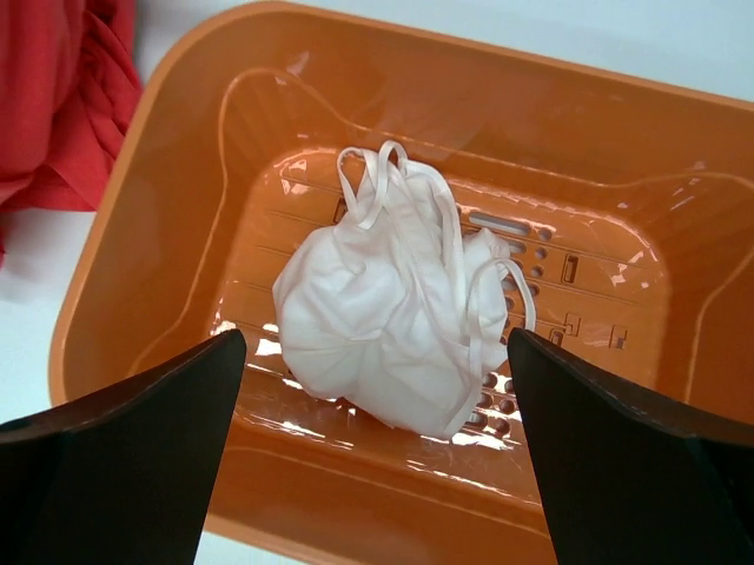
Should someone behind the camera, looking the same way, grab the orange plastic tub near (614, 179) with their right or left hand if they want to reach across their body? Left.
If you cut the photo in half but wanted to keep the part of the orange plastic tub near (614, 179), which half would you keep, left or right? Right.
